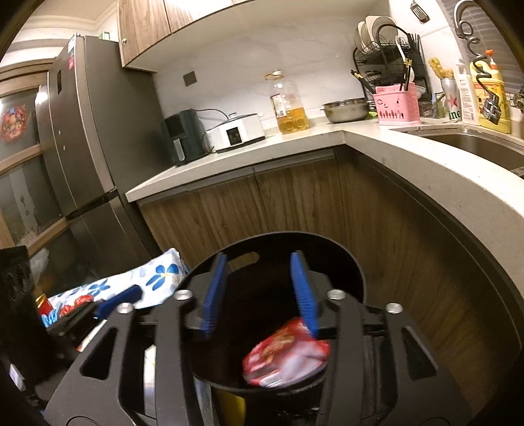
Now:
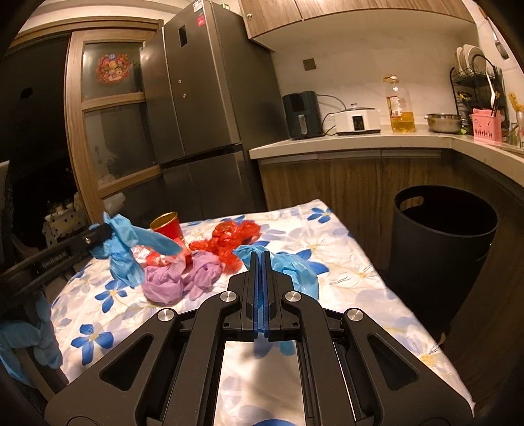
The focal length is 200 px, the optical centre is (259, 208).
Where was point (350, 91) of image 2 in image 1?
[233, 98]
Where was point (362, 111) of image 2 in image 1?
[238, 121]
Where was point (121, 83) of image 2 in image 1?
[22, 137]
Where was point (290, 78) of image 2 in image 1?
[171, 98]
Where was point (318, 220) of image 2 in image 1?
[153, 286]
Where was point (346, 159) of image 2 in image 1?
[215, 185]
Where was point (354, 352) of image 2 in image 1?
on the gripper
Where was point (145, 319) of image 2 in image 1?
out of view
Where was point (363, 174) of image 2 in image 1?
[237, 198]
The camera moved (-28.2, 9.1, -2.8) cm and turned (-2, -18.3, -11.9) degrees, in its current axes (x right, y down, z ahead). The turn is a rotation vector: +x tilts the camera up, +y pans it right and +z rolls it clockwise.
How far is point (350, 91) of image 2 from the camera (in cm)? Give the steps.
Same point in image 1: (233, 98)
Lens distortion: too large to triangulate
Depth by eye ≈ 106.8 cm
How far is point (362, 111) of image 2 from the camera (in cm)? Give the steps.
Same point in image 1: (238, 121)
Lens distortion: too large to triangulate
Depth by eye ≈ 85.7 cm
